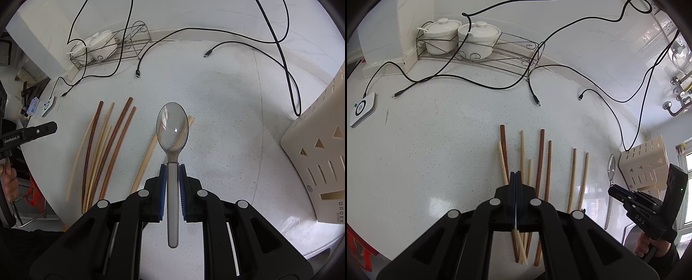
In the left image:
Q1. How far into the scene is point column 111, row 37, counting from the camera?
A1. The camera is separated from point column 111, row 37 by 29.0 centimetres.

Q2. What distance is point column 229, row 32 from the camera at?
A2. The camera is separated from point column 229, row 32 by 23.7 centimetres.

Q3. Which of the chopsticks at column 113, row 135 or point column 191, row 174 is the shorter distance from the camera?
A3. Between the chopsticks at column 113, row 135 and point column 191, row 174, the one more in the foreground is point column 191, row 174.

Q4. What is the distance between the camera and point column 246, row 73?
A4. Point column 246, row 73 sits 22.5 centimetres from the camera.

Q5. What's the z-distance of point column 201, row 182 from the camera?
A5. From the lens, point column 201, row 182 is about 17.5 centimetres away.

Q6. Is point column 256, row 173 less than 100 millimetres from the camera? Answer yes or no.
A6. No

